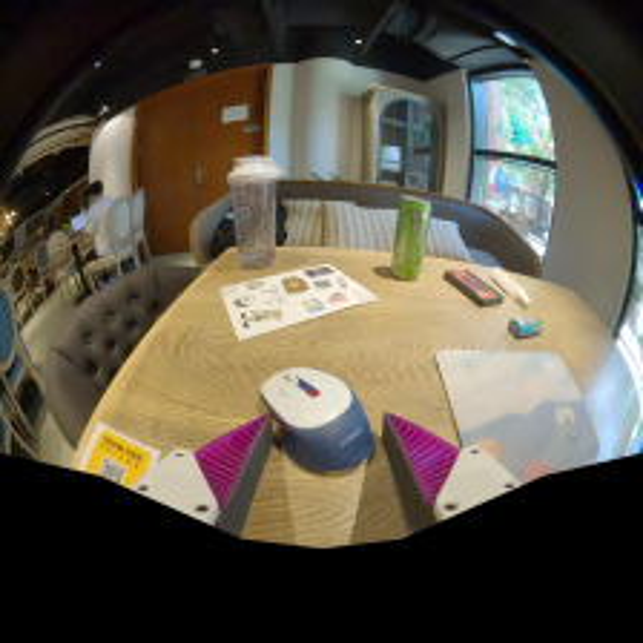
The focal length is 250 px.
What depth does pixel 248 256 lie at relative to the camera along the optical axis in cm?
46.1

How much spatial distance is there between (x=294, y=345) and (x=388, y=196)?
1.315 meters

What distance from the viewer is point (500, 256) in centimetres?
117.2

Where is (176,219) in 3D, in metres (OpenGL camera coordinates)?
(-1.889, 1.315, -2.664)

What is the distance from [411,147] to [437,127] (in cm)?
51.2

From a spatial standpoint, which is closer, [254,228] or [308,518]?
[308,518]

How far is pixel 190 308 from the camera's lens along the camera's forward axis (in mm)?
361

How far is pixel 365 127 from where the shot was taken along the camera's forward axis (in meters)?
2.050

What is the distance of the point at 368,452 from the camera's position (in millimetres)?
178

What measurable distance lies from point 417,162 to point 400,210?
2593 millimetres

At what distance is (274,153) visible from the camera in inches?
92.17

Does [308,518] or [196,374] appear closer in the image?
[308,518]

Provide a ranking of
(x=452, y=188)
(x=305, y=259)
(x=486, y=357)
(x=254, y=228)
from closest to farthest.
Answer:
(x=486, y=357) < (x=254, y=228) < (x=305, y=259) < (x=452, y=188)

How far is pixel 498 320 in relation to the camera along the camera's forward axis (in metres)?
0.352

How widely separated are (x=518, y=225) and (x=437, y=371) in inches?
79.17

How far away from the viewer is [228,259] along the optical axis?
52.9 cm

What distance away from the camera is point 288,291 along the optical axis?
40.4 cm

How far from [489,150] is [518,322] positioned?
7.357 ft

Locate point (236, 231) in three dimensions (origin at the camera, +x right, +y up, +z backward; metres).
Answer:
(-0.162, 0.171, -0.438)

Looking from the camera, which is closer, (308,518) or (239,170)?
(308,518)

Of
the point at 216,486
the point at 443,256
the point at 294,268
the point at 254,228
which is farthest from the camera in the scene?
the point at 443,256

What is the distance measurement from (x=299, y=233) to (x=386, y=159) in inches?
64.66

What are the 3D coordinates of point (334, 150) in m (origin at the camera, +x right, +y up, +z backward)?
(0.137, 1.891, -2.323)
